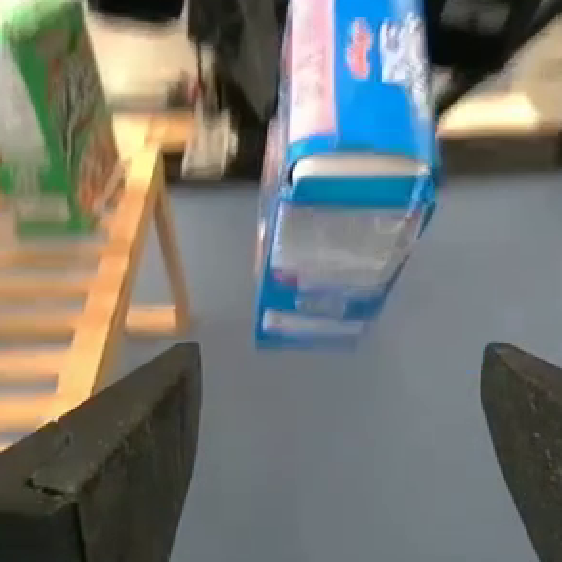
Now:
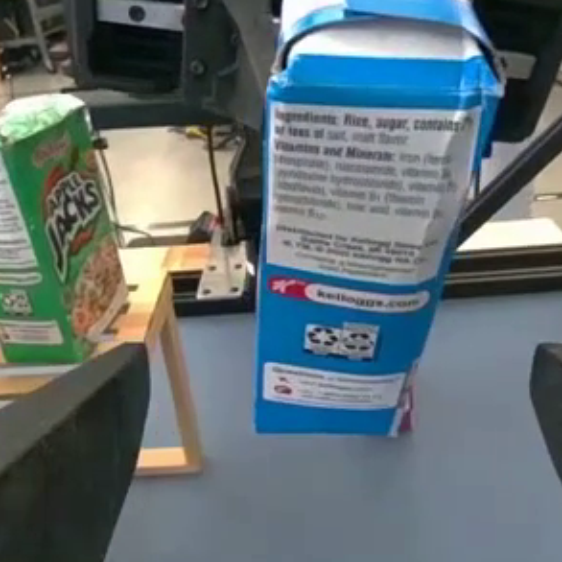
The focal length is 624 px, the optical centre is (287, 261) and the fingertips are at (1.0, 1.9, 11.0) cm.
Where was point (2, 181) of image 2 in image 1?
[11, 70]
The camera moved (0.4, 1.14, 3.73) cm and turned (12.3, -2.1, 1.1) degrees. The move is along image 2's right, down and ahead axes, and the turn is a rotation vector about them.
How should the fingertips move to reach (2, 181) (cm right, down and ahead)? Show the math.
Match in image 1: (11, 70)
Lens distortion: small
Without the rotation = (11, 70) rotated by (-12.3, 2.1, -1.1) degrees = (46, 216)
Disparity in x = 46 − 2 = 44 px
Pixels from centre = 46 − 287 = -241 px
Depth = (focal length × move right − pixels from centre × move ahead) ÷ disparity = (624 × 0.4 − (-241) × 3.73) ÷ 44 = (249.6 − (-898.93)) ÷ 44 = 1148.53 ÷ 44 = 26.1 cm
Right of the camera = (x − centre x) × depth ÷ focal length = (2 − 287) × 26.1 ÷ 624 = -11.9 cm
Down from the camera = (y − centre y) × depth ÷ focal length = (181 − 261) × 26.1 ÷ 624 = -3.3 cm
Offset = (right, down, depth) − fingertips = (-11.9, -3.3, 26.1) − (1.0, 1.9, 11.0) = (-12.9, -5.2, 15.1) cm
Between the fingers? no
